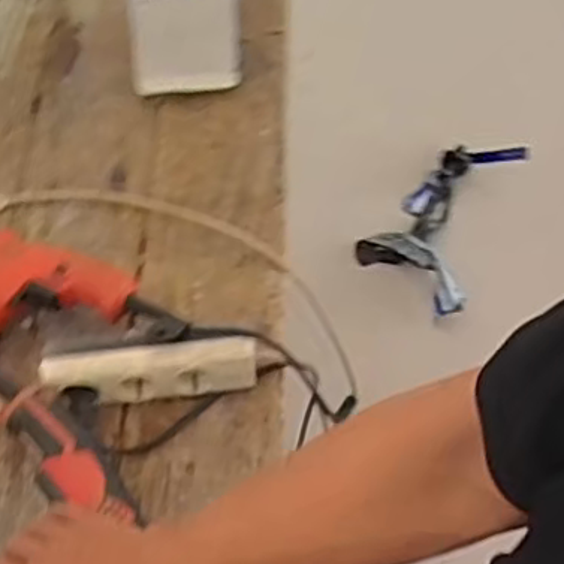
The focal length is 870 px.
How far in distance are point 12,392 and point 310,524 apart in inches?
14.85

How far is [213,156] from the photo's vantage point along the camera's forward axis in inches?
38.78

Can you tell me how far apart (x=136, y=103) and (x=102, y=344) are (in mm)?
361

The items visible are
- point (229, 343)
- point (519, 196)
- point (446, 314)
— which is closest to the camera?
point (229, 343)

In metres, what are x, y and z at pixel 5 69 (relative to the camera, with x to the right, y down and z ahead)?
(-0.341, -0.263, 1.063)

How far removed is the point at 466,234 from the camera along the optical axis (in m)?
1.821

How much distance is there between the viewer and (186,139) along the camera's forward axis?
0.983 metres

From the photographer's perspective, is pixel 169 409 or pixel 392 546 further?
pixel 169 409

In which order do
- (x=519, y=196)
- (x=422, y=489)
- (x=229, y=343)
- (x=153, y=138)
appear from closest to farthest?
(x=422, y=489)
(x=229, y=343)
(x=153, y=138)
(x=519, y=196)

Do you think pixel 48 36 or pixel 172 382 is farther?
pixel 48 36

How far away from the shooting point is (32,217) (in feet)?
3.014

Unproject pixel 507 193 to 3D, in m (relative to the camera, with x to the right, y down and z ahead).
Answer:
(0.463, -0.178, 1.929)

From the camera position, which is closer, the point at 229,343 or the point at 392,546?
the point at 392,546

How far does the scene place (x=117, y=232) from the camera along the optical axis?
916 millimetres

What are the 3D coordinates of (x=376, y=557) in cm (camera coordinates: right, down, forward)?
(5.2, 15.3, 48.2)

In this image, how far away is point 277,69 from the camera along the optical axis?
1071mm

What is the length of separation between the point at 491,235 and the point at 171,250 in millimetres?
1068

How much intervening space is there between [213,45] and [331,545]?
68.0cm

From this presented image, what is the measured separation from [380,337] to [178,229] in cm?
83.7

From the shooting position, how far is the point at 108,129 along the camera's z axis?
0.996m

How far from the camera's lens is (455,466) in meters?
0.452

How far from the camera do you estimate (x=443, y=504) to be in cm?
45.9

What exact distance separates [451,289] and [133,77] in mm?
912
